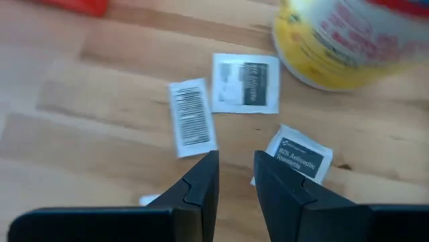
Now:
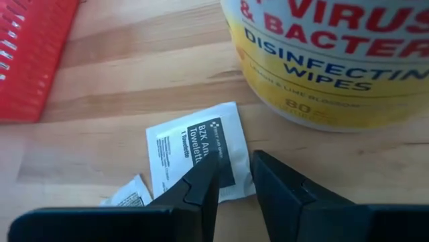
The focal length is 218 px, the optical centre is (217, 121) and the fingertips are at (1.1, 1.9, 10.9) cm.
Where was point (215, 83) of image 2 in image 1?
[253, 31]
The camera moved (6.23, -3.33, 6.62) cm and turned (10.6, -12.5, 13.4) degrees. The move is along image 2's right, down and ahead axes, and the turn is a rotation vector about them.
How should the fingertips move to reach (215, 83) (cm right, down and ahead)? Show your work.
Same point in image 1: (253, 31)
Lens distortion: small
With the camera's turn undone = (253, 31) rotated by (-10.6, 12.5, -13.4) degrees = (283, 61)
Disparity in x = 283 - 215 = 68 px
Pixels from centre = 283 - 217 = 66 px
Depth = (focal length * move right - pixels from centre * move ahead) / disparity = (218 * 6.23 - 66 * 6.62) / 68 = (1358.14 - 436.92) / 68 = 921.22 / 68 = 13.5 cm
Right of the camera = (x - centre x) * depth / focal length = (215 - 217) * 13.5 / 218 = -0.1 cm
Down from the camera = (y - centre y) * depth / focal length = (83 - 121) * 13.5 / 218 = -2.4 cm
Offset = (right, down, depth) - fingertips = (-0.1, -2.4, 13.5) - (1.1, 1.9, 10.9) = (-1.2, -4.3, 2.6) cm
Between the fingers? no
